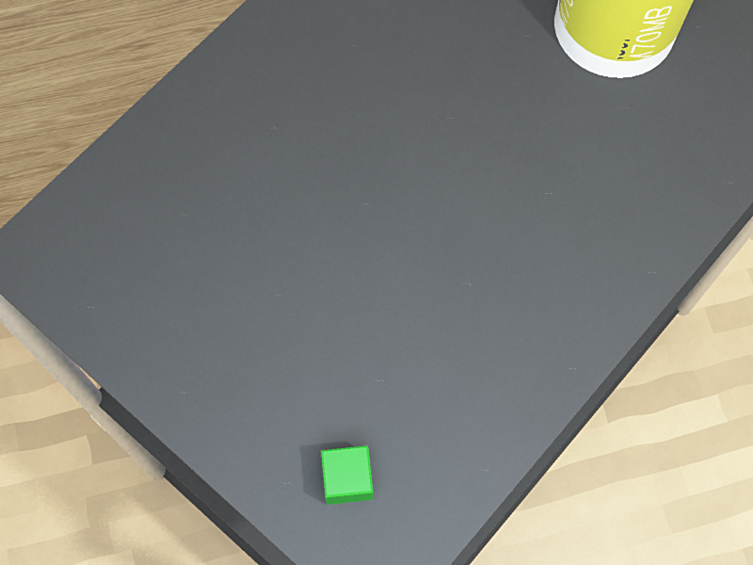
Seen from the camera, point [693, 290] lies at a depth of 100.6 centimetres.
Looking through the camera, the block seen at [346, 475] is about 47.7 centimetres away.
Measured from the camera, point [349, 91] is 56.3 centimetres away.
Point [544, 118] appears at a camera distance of 55.8 centimetres.
